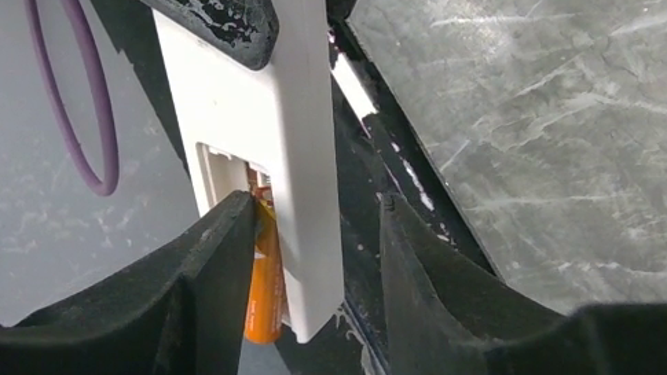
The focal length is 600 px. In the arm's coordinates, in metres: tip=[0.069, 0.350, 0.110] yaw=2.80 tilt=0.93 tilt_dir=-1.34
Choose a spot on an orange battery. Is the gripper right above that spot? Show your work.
Orange battery: at (268, 291)
Where the gripper would land: (315, 202)
Offset right in the picture ≈ -0.011 m
Offset up in the picture ≈ -0.024 m
Picture right, in the arm's axes = (cos(yaw), sin(yaw)) = (cos(2.80), sin(2.80)) = (-0.942, 0.335)
Picture up, in the arm's axes = (-sin(yaw), cos(yaw)) = (-0.335, -0.942)
Move = offset right × picture right + offset up × picture up = -0.011 × (-0.942, 0.335) + (-0.024) × (-0.335, -0.942) = (0.018, 0.019) m
Target = tip + move = (0.069, 0.350) + (0.018, 0.019) = (0.087, 0.369) m
Distance to move = √(0.018² + 0.019²) = 0.026 m
Lined up (within 0.02 m)? 0.026 ≥ 0.02, so no
